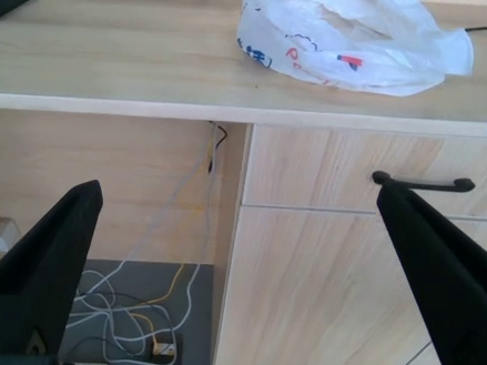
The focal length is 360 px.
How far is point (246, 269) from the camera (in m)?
0.583
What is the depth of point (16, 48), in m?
0.476
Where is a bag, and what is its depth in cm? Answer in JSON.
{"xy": [348, 44], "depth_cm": 39.0}
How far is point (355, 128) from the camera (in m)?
0.402
